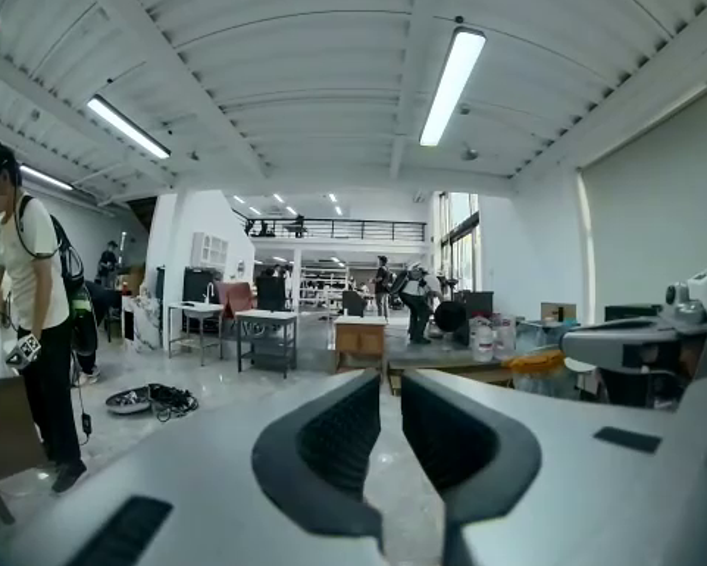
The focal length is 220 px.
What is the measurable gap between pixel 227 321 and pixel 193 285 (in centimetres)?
78.6

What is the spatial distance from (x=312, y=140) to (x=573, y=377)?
3.947 meters

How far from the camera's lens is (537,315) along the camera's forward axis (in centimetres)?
235.5

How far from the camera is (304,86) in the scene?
1.503m

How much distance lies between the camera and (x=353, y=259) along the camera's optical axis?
5.939 m

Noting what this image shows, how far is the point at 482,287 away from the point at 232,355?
4525mm

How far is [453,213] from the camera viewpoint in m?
5.330

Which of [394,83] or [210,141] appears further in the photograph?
[210,141]

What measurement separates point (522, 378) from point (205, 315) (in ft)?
13.218

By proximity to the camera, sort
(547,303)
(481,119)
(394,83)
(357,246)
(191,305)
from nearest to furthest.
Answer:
(394,83) → (481,119) → (547,303) → (191,305) → (357,246)

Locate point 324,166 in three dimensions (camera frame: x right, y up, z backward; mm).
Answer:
(-453, 1630, -2887)

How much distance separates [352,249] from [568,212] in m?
4.603

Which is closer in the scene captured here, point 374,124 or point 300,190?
point 374,124

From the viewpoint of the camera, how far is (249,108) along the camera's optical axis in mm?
1768

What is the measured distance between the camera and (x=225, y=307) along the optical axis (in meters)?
3.268

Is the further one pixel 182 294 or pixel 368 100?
pixel 182 294

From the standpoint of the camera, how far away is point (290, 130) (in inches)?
84.15

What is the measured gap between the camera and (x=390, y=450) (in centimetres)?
139.3

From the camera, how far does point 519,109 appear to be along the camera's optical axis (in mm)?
1345

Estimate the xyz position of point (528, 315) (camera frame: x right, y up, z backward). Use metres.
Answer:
(2.433, -0.519, -2.541)

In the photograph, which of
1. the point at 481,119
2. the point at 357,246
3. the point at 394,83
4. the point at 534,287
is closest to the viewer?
the point at 394,83

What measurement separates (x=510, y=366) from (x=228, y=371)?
3.160 m

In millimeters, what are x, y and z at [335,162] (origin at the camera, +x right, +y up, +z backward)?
(-282, 1665, -2817)
